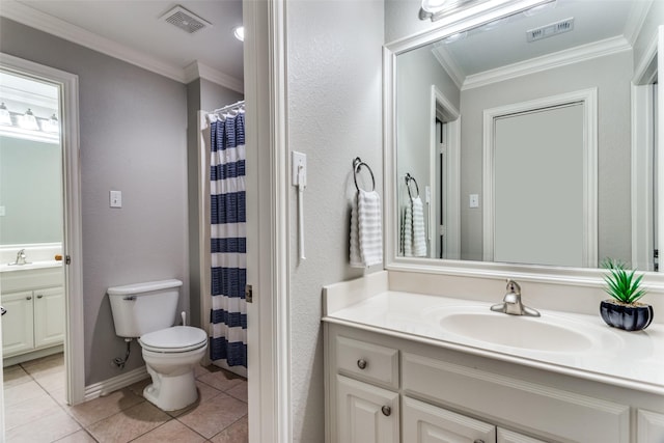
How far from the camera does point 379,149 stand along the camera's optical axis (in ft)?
5.21

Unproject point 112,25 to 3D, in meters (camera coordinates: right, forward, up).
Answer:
(-1.32, 1.89, 1.18)

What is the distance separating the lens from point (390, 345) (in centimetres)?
102

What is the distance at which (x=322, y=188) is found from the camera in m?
1.20

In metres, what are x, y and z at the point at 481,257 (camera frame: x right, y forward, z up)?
(0.66, 1.38, -0.16)

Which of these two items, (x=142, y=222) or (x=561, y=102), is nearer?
(x=561, y=102)

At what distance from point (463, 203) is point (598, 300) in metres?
0.60

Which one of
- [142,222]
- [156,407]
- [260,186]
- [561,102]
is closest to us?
[260,186]

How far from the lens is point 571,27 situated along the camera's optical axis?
1.22 m

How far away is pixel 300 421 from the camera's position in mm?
1084

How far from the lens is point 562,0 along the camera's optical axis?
1225 millimetres

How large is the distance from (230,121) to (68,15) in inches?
39.7

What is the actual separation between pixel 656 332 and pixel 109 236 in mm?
2704

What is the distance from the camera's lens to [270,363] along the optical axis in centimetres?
100

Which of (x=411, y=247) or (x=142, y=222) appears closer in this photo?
(x=411, y=247)

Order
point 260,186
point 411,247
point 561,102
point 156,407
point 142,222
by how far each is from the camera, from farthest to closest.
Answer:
point 142,222 > point 156,407 > point 411,247 > point 561,102 > point 260,186

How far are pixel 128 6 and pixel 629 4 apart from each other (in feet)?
7.52

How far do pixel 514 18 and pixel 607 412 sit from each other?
142cm

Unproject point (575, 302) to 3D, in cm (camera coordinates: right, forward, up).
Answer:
(89, 115, -30)

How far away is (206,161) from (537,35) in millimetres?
2132

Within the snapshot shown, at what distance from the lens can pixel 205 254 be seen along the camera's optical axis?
2410 millimetres

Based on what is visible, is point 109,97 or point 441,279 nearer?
point 441,279

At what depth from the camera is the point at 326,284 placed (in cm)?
121
